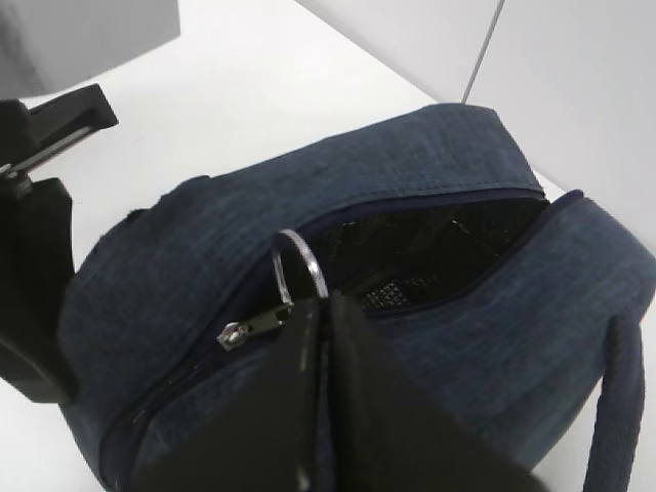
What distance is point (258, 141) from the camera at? Around 52.3 centimetres
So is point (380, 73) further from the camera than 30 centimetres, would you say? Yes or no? Yes
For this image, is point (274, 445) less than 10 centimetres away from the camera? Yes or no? Yes
